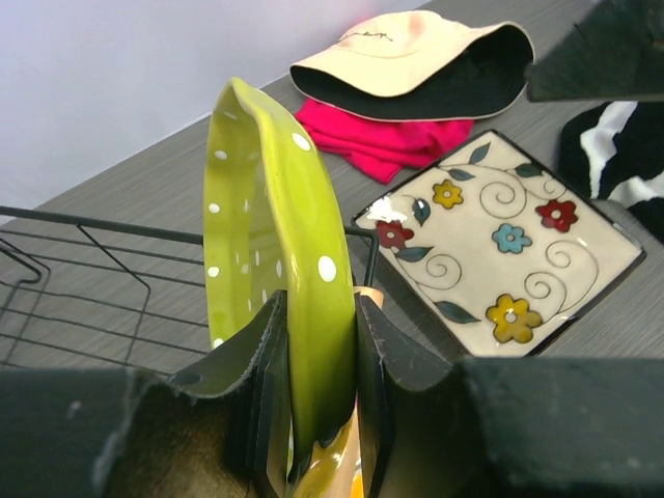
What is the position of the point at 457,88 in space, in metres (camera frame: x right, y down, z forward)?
(0.165, -0.217, 0.540)

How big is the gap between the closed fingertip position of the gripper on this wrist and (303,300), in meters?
0.04

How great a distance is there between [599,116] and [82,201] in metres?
0.67

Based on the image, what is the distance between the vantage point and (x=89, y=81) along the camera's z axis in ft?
1.52

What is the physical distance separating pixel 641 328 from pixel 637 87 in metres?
0.33

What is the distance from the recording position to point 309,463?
0.11m

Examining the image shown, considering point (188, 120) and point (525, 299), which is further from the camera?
point (188, 120)

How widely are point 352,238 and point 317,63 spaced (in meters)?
0.25

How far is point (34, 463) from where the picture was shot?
0.03m

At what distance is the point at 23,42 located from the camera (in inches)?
15.91

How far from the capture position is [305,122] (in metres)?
0.53

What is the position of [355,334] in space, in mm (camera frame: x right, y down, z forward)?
(6, 24, 117)

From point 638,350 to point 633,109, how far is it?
0.28 meters

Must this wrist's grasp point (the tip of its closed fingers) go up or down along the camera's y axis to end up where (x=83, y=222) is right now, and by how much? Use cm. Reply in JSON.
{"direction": "up", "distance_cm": 4.1}

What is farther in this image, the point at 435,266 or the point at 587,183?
the point at 587,183

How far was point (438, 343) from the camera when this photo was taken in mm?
406

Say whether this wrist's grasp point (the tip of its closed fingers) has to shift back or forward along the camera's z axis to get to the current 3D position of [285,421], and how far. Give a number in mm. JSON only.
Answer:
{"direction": "back", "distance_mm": 45}

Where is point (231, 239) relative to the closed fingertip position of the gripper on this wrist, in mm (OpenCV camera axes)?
(-52, -25, 71)

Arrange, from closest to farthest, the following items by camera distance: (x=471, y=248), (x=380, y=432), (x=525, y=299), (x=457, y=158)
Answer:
(x=380, y=432), (x=525, y=299), (x=471, y=248), (x=457, y=158)

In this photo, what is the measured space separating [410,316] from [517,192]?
0.581ft

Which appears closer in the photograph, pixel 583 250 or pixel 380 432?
pixel 380 432

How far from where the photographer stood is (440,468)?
0.150 ft

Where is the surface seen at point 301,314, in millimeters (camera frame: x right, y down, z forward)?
(-8, 16, 105)

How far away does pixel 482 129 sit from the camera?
0.54 m

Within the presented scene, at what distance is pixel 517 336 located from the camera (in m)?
0.36

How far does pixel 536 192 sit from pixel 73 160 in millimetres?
560

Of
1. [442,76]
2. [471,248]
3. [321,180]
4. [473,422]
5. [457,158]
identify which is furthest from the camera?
[442,76]
